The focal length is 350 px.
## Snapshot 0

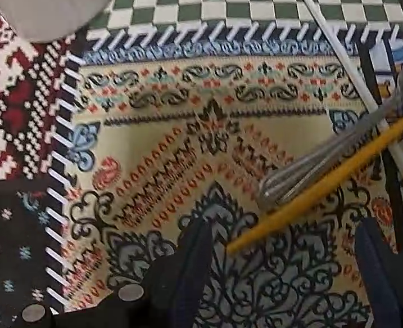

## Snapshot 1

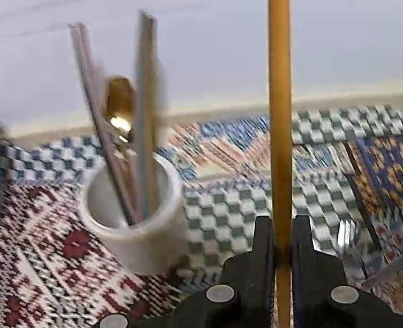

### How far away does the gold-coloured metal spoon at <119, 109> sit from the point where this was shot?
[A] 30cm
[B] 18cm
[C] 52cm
[A]

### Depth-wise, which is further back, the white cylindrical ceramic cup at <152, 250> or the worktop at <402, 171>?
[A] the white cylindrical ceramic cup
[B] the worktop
[B]

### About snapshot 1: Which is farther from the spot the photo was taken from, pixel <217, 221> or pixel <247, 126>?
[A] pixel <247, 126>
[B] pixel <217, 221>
[A]

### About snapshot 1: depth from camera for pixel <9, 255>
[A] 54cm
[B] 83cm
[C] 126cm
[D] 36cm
[D]

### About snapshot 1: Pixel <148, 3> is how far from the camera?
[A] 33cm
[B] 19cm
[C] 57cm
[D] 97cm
[A]

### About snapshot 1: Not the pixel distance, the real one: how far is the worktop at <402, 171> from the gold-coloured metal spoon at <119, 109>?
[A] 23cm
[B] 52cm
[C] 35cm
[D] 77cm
[C]

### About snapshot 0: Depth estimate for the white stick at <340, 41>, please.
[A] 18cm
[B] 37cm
[A]

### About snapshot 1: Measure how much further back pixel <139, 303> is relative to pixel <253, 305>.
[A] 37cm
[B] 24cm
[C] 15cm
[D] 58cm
[B]

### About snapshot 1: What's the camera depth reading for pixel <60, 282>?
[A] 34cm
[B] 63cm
[A]

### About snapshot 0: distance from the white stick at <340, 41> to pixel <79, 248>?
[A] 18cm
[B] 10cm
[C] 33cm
[A]

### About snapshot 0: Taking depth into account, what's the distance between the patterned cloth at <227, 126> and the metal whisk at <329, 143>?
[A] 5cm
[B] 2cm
[A]

